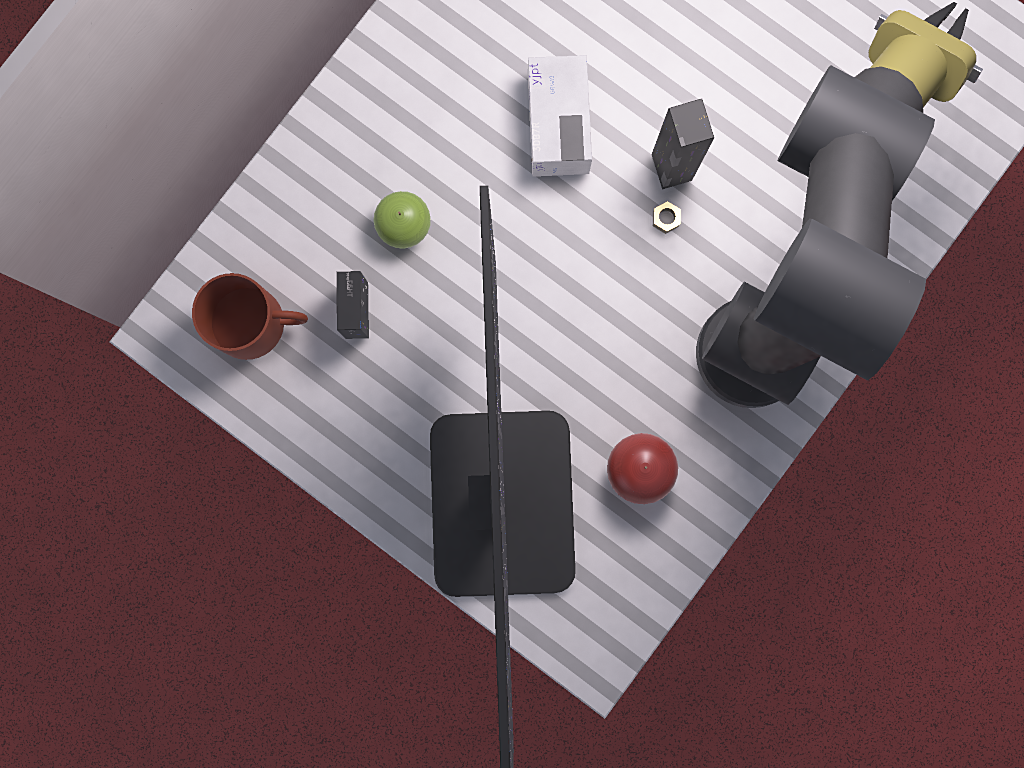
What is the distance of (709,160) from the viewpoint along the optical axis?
1.723 m

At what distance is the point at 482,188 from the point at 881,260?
350 millimetres

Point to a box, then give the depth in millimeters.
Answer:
(682, 143), 1520 millimeters

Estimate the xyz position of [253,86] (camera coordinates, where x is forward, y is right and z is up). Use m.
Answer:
(2.011, -0.374, 0.430)

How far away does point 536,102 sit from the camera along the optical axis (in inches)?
65.26

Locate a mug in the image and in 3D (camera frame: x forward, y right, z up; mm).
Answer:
(240, 316), at (1705, -333, 83)

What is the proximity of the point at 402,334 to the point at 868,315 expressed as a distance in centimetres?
69.6

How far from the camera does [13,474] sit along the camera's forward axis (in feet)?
8.485

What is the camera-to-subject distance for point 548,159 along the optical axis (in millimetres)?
1651

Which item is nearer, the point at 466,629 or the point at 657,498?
the point at 657,498

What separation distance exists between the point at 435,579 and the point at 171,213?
746mm

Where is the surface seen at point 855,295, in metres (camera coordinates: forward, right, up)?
(1.162, 0.287, 0.074)

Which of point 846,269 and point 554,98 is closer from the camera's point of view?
point 846,269

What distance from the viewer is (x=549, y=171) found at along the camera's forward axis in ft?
5.575

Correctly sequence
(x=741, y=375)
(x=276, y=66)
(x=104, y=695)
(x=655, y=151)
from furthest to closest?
1. (x=104, y=695)
2. (x=276, y=66)
3. (x=655, y=151)
4. (x=741, y=375)

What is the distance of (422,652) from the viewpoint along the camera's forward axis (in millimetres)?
2552

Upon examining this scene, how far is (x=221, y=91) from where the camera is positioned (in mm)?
1918

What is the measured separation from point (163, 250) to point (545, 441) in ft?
2.551

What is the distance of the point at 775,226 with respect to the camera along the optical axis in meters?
1.715
